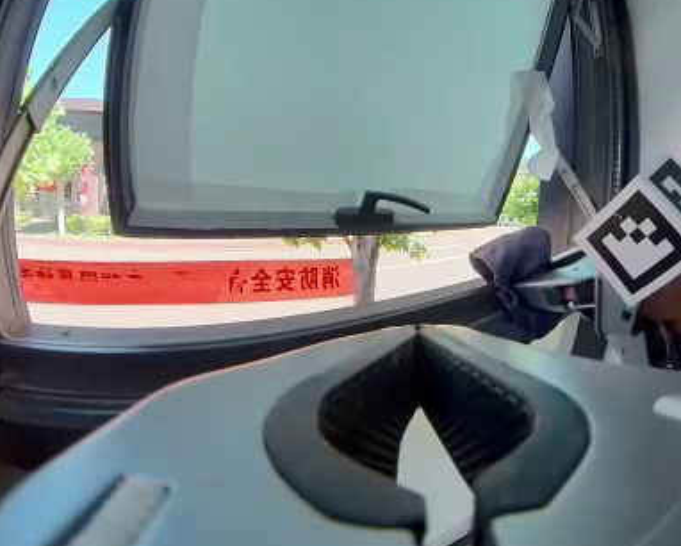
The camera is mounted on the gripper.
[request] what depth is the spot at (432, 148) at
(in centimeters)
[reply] I'd estimate 48.2cm.
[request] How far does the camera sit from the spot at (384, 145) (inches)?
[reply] Somewhere near 17.6in.
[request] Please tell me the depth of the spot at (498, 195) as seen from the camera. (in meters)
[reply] Close to 0.603m.
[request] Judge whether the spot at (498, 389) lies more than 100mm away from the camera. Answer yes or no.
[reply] No.
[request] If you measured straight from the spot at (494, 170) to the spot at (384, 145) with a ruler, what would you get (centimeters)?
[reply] That's roughly 34.1cm.
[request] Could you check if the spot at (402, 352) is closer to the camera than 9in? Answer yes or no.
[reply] Yes.
